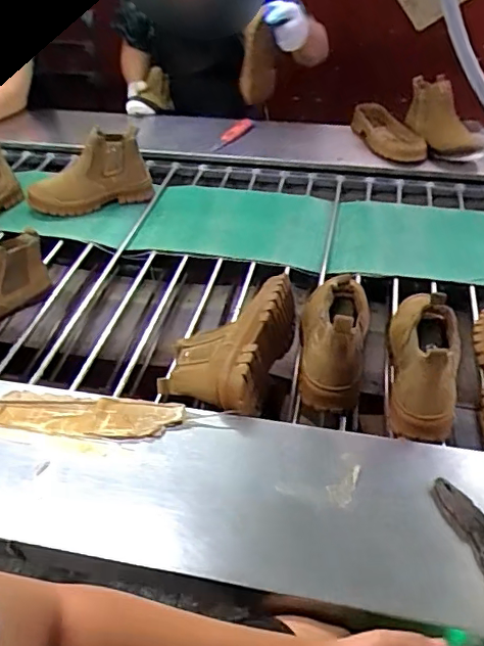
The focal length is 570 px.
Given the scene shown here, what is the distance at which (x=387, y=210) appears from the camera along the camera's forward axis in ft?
4.245

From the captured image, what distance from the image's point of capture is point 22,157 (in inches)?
61.16

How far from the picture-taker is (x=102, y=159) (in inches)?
49.56

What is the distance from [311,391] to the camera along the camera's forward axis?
85.4 centimetres

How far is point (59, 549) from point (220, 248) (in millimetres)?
673

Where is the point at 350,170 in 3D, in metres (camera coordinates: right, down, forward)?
(0.265, -0.372, 1.401)

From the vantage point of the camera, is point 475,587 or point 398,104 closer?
point 475,587

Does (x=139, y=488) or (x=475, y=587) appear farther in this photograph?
(x=139, y=488)

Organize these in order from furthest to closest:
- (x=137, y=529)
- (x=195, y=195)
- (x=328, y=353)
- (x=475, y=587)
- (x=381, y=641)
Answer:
(x=195, y=195), (x=328, y=353), (x=137, y=529), (x=475, y=587), (x=381, y=641)

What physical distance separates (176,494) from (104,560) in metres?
0.114

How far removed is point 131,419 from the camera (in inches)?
31.69

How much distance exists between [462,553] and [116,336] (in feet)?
3.931

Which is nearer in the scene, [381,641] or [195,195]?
[381,641]

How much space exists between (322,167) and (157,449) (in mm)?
890

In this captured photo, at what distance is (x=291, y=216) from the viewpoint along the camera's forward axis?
4.171 feet

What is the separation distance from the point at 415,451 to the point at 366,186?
2.780 feet

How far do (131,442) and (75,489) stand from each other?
0.093 m

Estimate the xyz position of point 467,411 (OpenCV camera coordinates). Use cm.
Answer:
(51.7, 20.3, 130.9)

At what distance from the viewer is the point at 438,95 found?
1.462 m

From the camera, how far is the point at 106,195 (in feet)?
4.253

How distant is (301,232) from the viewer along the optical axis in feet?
4.067

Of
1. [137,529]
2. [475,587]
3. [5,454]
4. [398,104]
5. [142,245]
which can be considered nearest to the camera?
[475,587]

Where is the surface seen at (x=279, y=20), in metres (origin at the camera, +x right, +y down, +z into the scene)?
(0.085, -0.692, 1.323)
